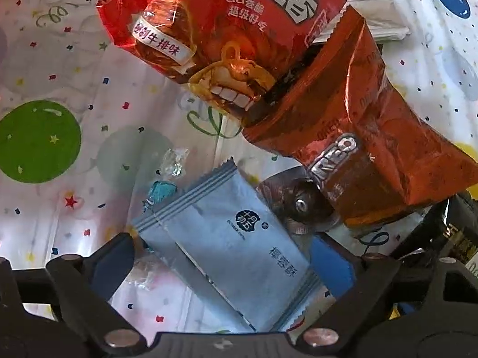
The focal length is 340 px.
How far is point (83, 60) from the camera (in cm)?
17.4
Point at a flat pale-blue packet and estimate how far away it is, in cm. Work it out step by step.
Pixel: (231, 241)
Edge pixels: (191, 289), (278, 220)
Span in the image = √((278 - 191)² + (289 - 220)²) = 111 px
Real span ≈ 5.1 cm
Depth = focal length · real span / span in the image = 340 · 5.1 / 111 = 15.6 cm
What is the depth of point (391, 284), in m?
0.079
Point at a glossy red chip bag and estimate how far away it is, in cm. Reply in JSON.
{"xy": [244, 6], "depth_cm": 13.0}
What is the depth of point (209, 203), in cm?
15.2
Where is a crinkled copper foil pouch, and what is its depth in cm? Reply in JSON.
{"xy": [362, 128], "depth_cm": 11.9}
